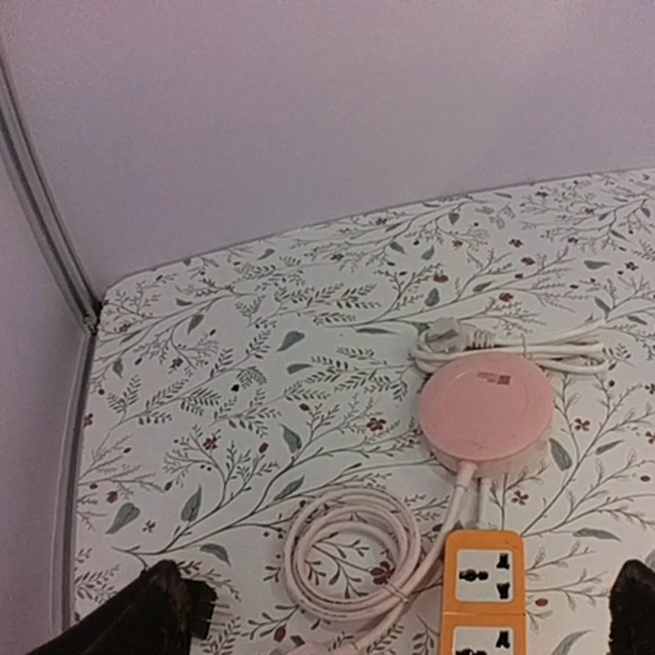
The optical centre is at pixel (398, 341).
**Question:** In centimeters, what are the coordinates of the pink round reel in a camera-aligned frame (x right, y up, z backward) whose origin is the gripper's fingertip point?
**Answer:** [6.4, 0.8, -26.2]

